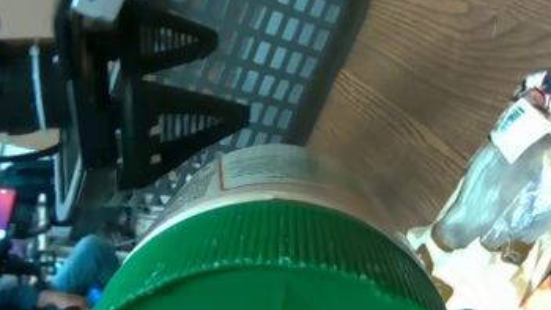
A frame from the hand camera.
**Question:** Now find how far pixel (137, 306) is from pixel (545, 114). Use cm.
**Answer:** about 37.7 cm

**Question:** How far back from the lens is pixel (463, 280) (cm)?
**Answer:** about 38.1 cm

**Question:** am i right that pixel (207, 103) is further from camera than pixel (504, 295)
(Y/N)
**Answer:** N

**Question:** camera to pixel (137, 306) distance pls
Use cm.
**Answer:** about 6.8 cm

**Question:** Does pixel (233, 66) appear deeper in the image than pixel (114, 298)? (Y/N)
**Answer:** Y

